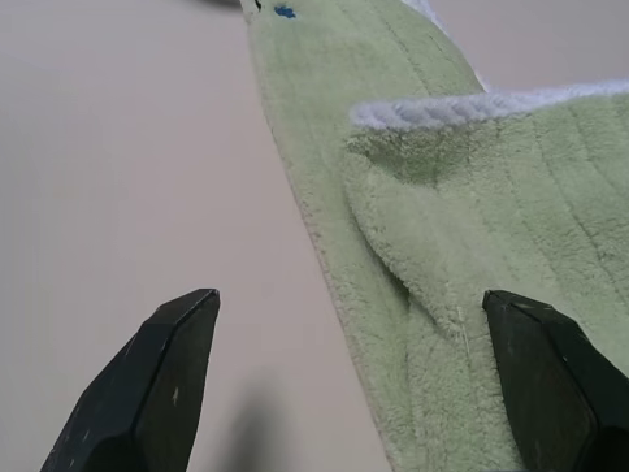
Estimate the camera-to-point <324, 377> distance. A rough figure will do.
approx. 15 centimeters
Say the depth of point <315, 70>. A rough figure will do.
approx. 26 centimeters
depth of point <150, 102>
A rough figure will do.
approx. 24 centimeters
